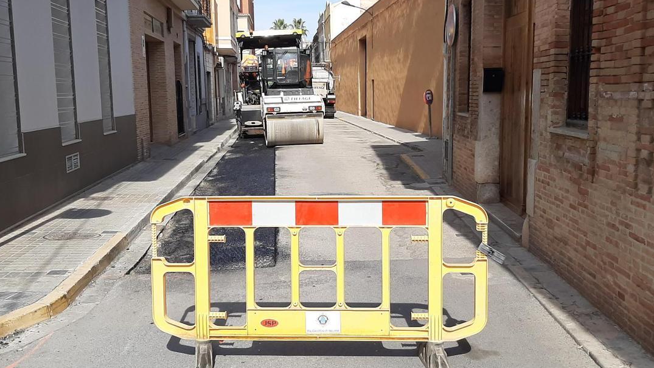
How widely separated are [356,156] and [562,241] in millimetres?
11139

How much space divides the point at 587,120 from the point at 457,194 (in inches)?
205

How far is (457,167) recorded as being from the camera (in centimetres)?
1130

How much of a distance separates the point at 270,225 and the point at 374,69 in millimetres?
31209

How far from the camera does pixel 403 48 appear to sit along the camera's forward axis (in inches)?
1064

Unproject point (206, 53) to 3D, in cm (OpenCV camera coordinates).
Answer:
(-592, -640, 3139)

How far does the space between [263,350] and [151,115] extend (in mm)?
16039

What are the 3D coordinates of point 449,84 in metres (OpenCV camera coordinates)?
(2.25, -1.83, 11.72)

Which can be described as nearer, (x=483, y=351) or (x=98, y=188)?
(x=483, y=351)

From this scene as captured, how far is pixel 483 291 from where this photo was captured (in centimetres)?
437

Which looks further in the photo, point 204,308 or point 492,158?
point 492,158

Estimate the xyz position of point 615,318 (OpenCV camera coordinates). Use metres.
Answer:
(2.23, 1.04, 4.92)

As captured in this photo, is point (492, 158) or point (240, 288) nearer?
point (240, 288)

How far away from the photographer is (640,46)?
455cm

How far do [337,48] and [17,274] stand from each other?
46.4 metres

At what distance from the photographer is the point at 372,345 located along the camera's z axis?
478 centimetres

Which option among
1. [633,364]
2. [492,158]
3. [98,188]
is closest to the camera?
[633,364]

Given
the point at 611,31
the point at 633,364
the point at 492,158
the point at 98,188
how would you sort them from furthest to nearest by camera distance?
the point at 98,188 > the point at 492,158 > the point at 611,31 > the point at 633,364

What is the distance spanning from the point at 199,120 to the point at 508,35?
795 inches

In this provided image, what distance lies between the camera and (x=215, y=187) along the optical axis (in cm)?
1227

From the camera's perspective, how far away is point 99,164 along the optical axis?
1216cm

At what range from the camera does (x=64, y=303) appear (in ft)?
18.5

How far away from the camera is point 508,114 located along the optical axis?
9297 mm
